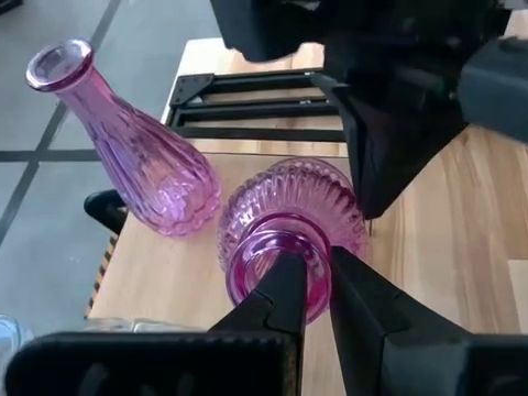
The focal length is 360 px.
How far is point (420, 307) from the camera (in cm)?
6.8
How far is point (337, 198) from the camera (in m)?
0.132
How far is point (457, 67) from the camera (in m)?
0.129
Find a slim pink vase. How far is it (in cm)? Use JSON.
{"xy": [160, 171], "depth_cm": 23.3}
